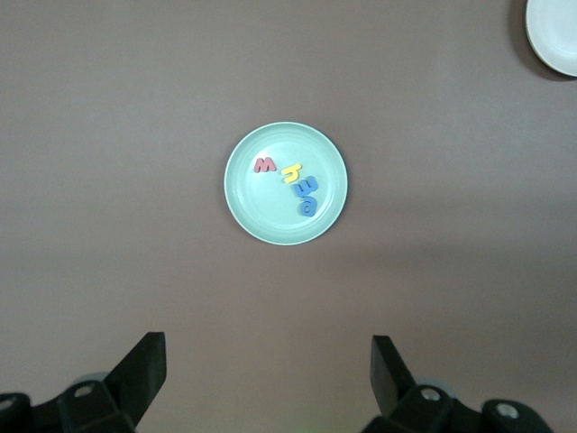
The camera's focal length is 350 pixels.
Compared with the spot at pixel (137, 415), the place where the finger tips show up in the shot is higher.
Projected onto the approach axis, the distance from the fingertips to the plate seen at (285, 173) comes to 0.43 m.
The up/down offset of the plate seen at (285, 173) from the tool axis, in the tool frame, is 0.10 m up.
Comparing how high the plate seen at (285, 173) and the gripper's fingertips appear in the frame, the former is higher.
